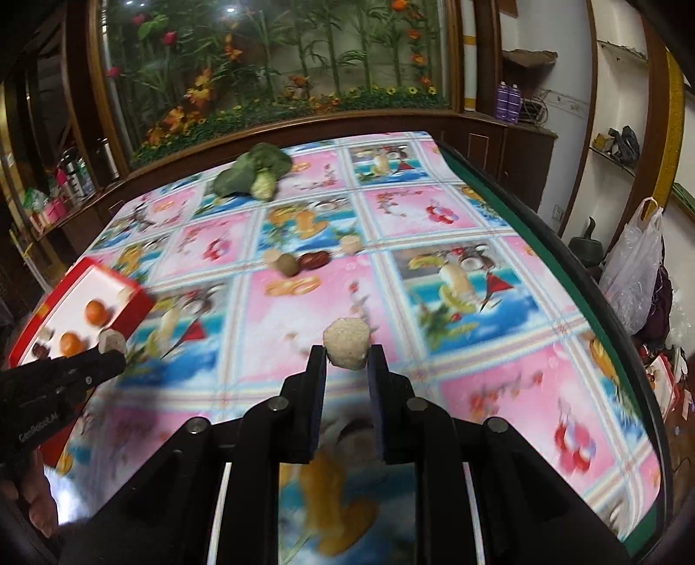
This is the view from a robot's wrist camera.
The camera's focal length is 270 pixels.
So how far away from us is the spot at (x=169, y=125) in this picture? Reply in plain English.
Seen from the camera, the spot at (x=169, y=125) lies at a depth of 886 millimetres.
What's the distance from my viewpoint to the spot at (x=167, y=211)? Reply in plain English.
The estimated depth of the spot at (x=167, y=211) from the camera is 410 millimetres.
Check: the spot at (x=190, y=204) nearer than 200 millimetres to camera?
nope
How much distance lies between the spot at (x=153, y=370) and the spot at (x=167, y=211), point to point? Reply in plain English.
The estimated distance from the spot at (x=167, y=211) to the spot at (x=153, y=370) is 356 millimetres.
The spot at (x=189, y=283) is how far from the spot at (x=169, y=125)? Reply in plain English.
The real-world distance between the spot at (x=169, y=125) and the spot at (x=189, y=283) is approximately 1182 millimetres.
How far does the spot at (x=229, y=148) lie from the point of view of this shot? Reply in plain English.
The range from the camera to the spot at (x=229, y=148) is 1005 millimetres.
